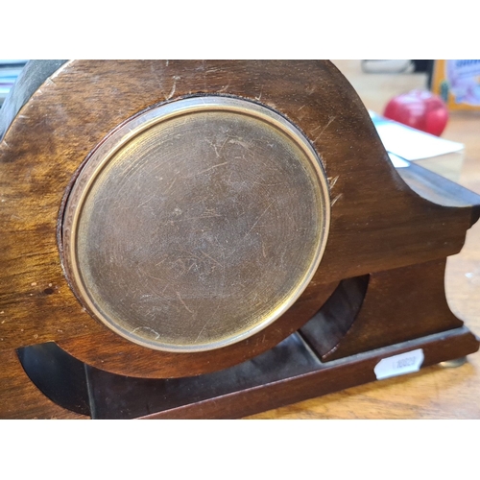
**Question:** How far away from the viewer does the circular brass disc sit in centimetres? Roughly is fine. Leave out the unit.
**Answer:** 27

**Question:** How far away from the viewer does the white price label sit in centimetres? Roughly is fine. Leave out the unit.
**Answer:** 33

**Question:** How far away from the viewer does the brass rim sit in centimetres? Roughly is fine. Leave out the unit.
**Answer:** 26

